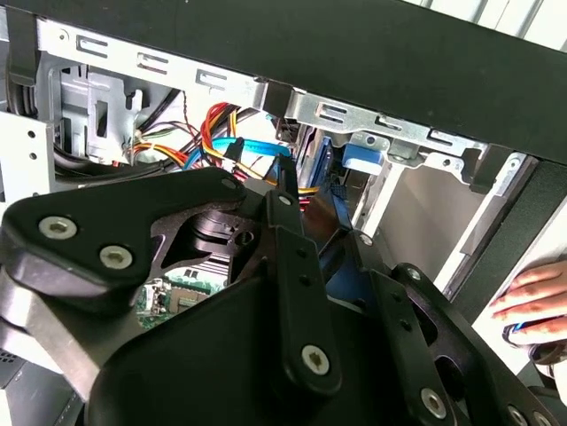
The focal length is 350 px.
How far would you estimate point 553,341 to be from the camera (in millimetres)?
372

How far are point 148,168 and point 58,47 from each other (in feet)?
0.468

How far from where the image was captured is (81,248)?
0.215 feet

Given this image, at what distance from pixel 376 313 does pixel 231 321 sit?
0.121 feet

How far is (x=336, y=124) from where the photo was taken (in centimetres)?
14.2

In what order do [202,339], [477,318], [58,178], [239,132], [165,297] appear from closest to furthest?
[202,339], [477,318], [58,178], [239,132], [165,297]

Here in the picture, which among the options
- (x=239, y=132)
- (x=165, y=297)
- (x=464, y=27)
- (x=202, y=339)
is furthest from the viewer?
(x=165, y=297)

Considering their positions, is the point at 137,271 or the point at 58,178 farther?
the point at 58,178

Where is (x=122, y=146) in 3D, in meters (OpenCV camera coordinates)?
(-0.122, -0.049, 0.267)

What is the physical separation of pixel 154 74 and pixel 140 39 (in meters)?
0.013

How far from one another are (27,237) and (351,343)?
2.72 inches

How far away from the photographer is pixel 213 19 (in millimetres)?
121

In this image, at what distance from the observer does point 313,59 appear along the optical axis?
0.126 m

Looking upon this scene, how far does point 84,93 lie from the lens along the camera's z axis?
297 mm

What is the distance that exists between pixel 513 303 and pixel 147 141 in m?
0.410

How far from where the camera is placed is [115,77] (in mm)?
244

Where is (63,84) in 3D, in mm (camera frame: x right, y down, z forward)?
(-185, -107, 294)

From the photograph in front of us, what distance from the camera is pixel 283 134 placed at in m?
0.283

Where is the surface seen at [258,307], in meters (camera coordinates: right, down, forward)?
(-0.005, 0.022, 0.079)

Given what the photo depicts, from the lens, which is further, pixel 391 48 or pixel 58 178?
pixel 58 178

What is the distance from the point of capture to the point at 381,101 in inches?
5.19

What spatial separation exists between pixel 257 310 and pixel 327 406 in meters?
0.024

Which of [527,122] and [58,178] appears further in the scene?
[58,178]
